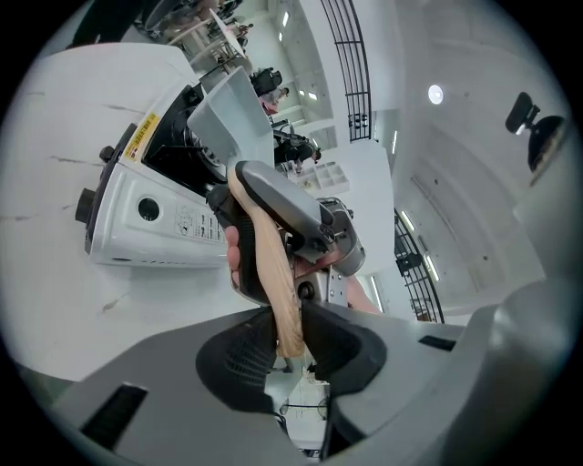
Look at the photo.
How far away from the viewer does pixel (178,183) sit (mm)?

Approximately 139 millimetres.

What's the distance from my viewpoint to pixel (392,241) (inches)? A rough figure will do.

Approximately 85 inches.

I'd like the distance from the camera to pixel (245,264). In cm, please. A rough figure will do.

Approximately 10 centimetres.

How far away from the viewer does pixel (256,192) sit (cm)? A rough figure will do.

Approximately 9 centimetres.

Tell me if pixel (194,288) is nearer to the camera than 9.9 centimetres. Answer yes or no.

No.

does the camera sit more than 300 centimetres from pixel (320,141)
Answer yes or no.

Yes.

